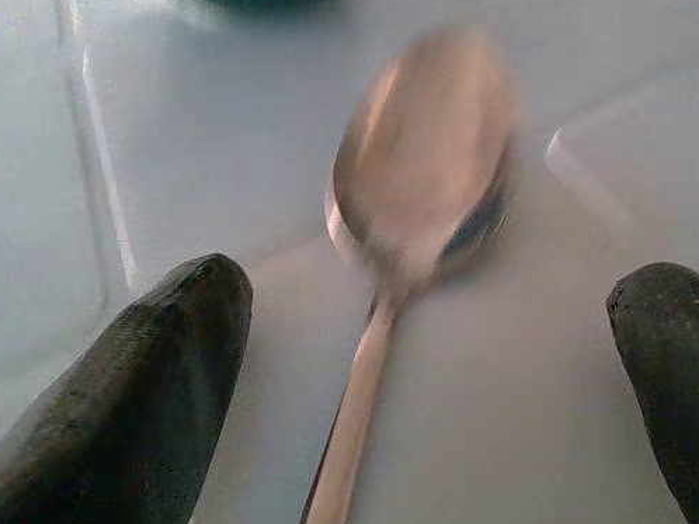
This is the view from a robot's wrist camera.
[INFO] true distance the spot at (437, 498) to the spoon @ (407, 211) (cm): 6
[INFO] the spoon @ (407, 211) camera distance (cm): 12
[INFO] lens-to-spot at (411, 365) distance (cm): 10
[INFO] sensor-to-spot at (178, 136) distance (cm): 15
